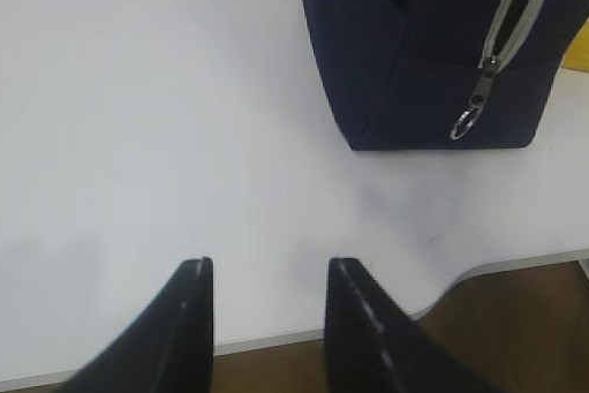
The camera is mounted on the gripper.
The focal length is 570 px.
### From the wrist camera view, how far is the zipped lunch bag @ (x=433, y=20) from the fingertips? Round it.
24 cm from the fingertips.

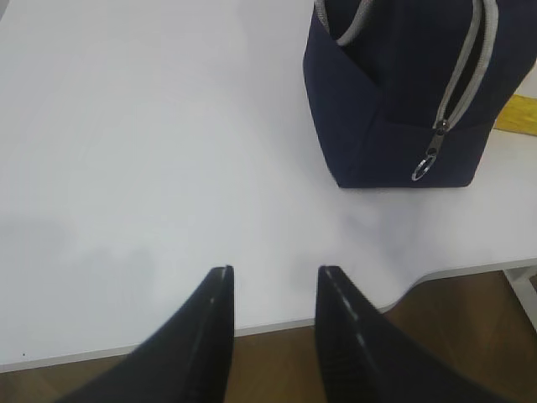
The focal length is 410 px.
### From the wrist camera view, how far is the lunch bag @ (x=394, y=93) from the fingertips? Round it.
24 cm from the fingertips.

